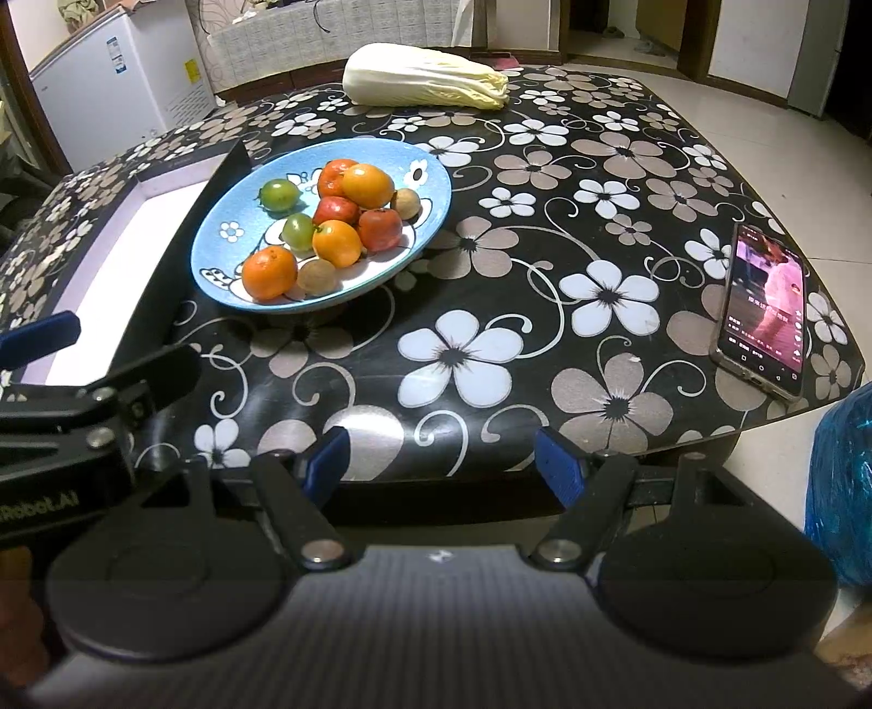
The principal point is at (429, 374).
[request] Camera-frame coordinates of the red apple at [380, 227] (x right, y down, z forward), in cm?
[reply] (-4.2, -7.2, 26.3)
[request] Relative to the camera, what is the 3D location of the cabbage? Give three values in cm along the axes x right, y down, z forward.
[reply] (-7.1, -30.9, 40.5)
